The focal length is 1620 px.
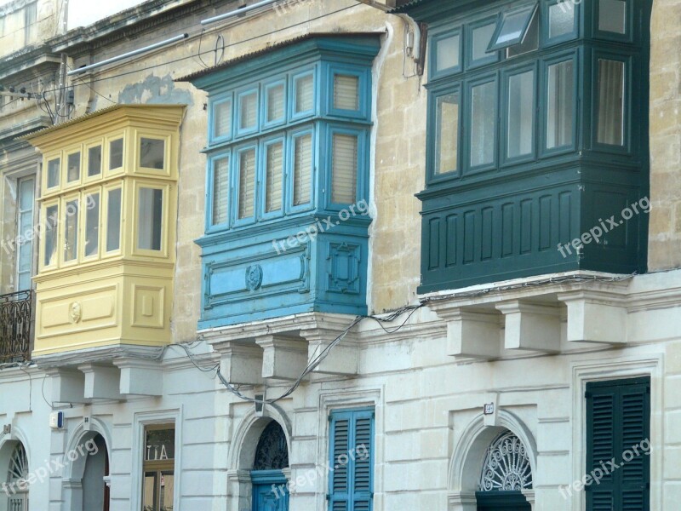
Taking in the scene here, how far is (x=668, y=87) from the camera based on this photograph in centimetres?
1431

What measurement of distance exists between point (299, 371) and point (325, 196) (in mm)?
2121

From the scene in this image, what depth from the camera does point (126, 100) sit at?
862 inches

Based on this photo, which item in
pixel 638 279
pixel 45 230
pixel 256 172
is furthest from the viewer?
pixel 45 230

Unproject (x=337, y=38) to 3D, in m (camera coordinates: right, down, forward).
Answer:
(-0.03, -2.36, 17.64)

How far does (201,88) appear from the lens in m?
19.5

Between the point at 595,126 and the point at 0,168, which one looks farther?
the point at 0,168

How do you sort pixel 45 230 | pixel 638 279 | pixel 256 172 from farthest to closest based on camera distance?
pixel 45 230, pixel 256 172, pixel 638 279

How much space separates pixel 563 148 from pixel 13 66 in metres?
12.2

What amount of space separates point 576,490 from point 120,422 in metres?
8.57

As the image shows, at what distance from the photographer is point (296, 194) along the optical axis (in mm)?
17766

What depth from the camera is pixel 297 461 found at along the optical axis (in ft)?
60.0

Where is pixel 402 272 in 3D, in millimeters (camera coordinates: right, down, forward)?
(654, 176, 17188)

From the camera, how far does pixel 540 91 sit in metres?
14.8

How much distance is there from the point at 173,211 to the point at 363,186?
12.9 ft

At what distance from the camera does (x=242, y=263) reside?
727 inches

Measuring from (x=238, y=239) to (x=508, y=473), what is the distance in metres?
4.48

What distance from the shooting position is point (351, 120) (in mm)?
17734

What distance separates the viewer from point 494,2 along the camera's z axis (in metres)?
15.5

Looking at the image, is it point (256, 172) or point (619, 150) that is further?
point (256, 172)

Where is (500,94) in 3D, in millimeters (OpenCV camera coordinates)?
(1505, -1513, 15297)

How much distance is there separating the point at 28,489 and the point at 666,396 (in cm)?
1236

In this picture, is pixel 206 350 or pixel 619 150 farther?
pixel 206 350
